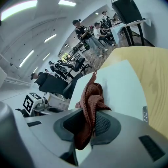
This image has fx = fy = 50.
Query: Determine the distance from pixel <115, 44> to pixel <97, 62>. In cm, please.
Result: Close to 125.8 cm.
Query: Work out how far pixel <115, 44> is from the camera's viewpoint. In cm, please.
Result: Looks like 153.4 cm.
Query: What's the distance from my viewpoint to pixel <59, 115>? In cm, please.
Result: 6.5 cm or so.
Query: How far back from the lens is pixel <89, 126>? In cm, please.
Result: That's 7.5 cm.
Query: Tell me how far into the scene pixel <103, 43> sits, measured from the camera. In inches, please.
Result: I'd estimate 93.8 in.
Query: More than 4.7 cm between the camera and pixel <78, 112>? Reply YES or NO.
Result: YES.
